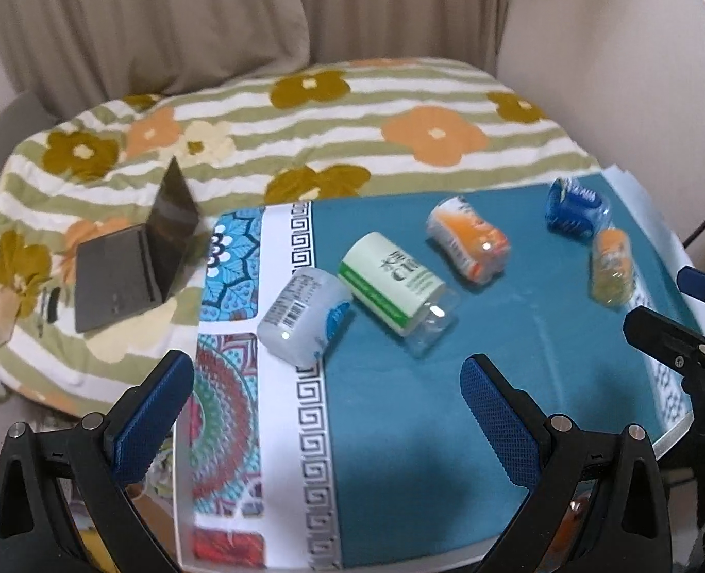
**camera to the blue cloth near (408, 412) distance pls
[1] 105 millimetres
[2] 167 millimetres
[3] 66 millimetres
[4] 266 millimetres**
[4]

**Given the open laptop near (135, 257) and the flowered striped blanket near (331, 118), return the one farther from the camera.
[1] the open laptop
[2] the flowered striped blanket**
[2]

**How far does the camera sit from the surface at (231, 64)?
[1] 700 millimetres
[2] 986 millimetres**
[2]

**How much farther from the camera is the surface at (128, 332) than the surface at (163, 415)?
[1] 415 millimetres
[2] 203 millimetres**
[1]

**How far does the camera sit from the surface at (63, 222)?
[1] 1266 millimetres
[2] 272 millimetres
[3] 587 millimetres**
[3]

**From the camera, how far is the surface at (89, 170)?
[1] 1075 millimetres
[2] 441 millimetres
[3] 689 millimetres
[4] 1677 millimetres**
[3]

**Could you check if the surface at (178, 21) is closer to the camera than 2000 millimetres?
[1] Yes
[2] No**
[1]

